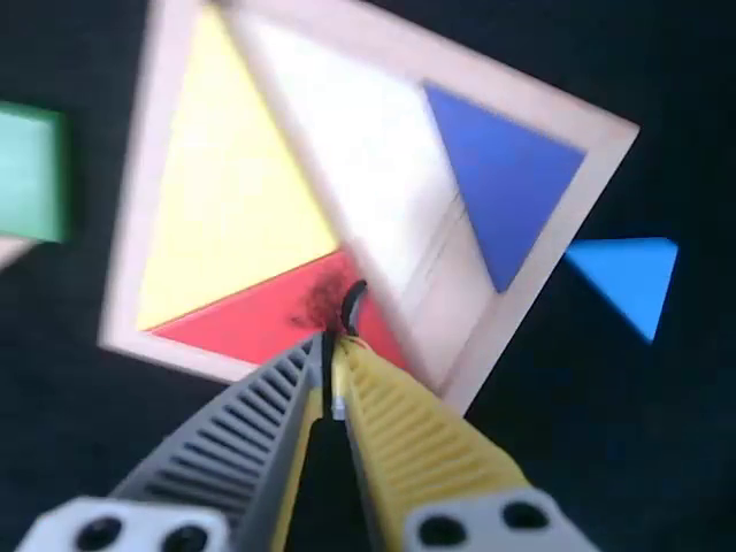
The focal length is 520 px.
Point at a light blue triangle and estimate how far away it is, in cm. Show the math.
Location: (627, 277)
Opposite edges: (606, 298), (666, 239)
Size in pixels = √((666 − 606)² + (298 − 239)²) = 84 px
Real size ≈ 2.5 cm
Depth = focal length × real size / size in pixels = 520 × 2.5 / 84 = 15.5 cm
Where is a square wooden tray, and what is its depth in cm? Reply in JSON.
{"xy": [604, 143], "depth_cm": 14.7}
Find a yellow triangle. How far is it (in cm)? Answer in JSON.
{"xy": [231, 207], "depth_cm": 15.5}
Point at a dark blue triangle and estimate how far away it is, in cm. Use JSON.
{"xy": [500, 173], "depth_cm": 15.0}
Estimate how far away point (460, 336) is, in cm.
17.6
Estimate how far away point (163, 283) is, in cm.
16.6
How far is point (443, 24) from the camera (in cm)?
13.5
